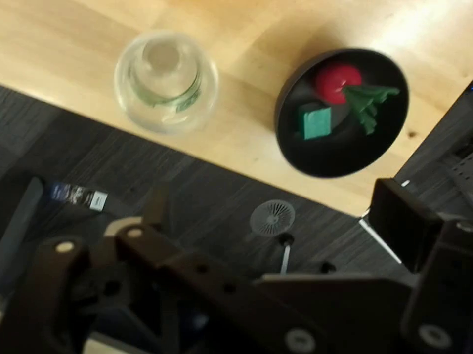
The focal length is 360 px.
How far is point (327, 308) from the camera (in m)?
0.08
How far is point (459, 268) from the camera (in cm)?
8.9
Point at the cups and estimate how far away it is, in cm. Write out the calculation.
Pixel: (167, 82)
Opposite edges: (129, 46), (201, 123)
Size in pixels = sqrt((201 - 129)^2 + (123 - 46)^2) = 105 px
Real size ≈ 12.7 cm
Distance = focal length * real size / size in pixels = 360 * 12.7 / 105 = 43.5 cm
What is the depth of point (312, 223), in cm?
158.0
